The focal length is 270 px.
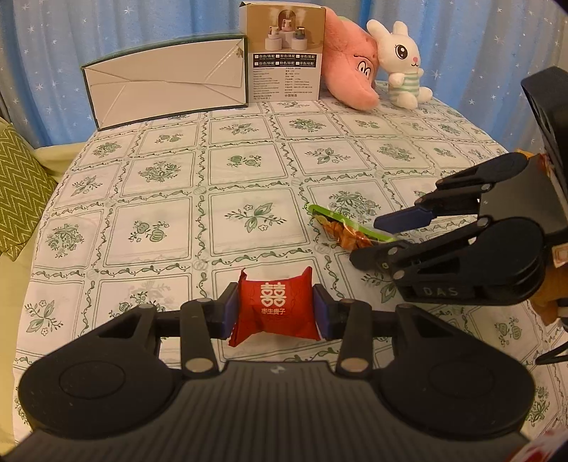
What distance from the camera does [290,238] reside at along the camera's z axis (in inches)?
8.90

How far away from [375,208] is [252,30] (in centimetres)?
33.1

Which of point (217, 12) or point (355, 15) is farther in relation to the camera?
point (217, 12)

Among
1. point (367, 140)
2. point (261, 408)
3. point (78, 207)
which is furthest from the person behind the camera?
point (367, 140)

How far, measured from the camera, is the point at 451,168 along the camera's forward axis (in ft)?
1.040

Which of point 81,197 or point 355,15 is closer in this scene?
point 81,197

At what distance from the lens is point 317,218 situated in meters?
0.226

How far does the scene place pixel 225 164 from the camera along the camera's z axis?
0.294 metres

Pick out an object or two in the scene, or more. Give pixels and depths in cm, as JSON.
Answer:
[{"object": "red snack packet", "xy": [275, 307], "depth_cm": 13.5}, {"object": "pink plush", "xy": [351, 68], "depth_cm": 40.3}, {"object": "tall product box", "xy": [284, 53], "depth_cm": 37.6}, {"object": "long open box", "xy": [167, 85], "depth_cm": 35.2}, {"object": "white rabbit plush", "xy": [405, 64], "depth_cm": 39.2}, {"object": "green packet", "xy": [341, 226], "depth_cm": 20.9}]

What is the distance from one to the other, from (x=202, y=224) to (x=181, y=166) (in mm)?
97

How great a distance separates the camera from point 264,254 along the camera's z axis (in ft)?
0.703

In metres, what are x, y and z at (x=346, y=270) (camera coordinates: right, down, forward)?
(0.055, 0.036, 0.206)

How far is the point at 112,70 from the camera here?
30.4cm

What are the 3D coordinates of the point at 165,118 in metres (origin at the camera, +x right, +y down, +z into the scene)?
(-0.184, -0.176, 0.387)

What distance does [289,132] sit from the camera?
35.3 centimetres

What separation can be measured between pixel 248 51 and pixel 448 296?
1.394 feet

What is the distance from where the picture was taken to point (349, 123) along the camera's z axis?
0.381 meters

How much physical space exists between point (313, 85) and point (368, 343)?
458 mm
